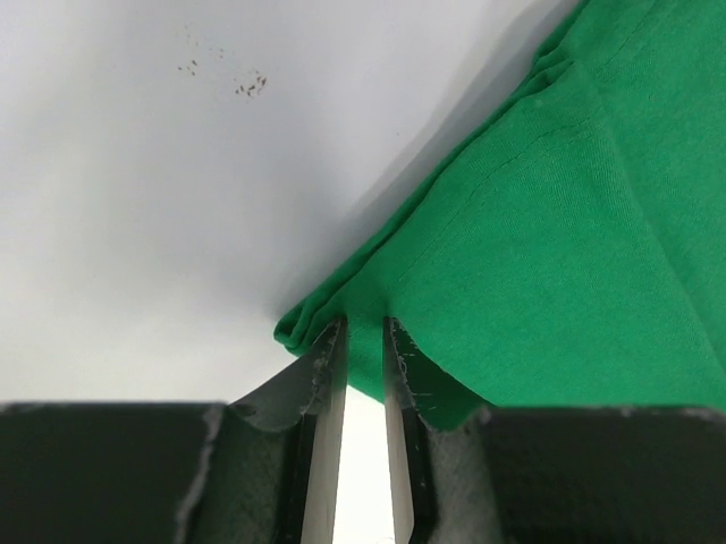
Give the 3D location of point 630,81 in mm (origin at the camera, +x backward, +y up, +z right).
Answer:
(-135, 59, 82)

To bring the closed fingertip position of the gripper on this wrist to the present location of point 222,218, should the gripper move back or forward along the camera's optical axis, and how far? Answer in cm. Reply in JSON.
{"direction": "back", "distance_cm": 2.3}

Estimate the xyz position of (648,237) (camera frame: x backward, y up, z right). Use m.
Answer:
(-0.169, 0.014, 0.109)

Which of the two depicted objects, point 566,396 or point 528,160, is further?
point 566,396

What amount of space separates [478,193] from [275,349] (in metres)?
0.086

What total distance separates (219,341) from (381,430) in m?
0.083

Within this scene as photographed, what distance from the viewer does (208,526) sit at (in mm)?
32

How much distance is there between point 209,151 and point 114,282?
1.87 inches

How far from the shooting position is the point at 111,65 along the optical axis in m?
0.102

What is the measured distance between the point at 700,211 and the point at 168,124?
0.193 m

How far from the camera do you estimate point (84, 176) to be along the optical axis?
0.366 ft

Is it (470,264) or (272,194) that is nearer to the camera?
(272,194)

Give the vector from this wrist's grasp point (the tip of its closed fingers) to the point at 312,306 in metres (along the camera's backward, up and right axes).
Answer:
(0.002, 0.007, -0.015)

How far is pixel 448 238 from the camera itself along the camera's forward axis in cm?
15.0

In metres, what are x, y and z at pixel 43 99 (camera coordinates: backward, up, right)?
(-0.102, 0.040, -0.074)

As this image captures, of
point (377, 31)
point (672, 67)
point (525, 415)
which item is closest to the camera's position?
point (525, 415)

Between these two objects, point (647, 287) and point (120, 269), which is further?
point (647, 287)

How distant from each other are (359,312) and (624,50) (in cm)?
11.3

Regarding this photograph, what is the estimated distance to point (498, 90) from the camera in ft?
0.431

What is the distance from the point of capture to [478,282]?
0.536ft

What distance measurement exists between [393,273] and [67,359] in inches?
4.08

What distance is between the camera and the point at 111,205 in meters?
0.117

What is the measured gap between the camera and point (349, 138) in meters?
0.126

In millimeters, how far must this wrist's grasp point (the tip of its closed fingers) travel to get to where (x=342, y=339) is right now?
24

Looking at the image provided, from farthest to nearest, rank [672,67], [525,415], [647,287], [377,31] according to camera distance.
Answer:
1. [647,287]
2. [672,67]
3. [377,31]
4. [525,415]

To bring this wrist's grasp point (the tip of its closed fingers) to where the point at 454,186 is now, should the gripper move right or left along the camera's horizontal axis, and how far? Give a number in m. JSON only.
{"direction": "right", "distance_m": 0.030}

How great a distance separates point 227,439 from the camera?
3.5 centimetres
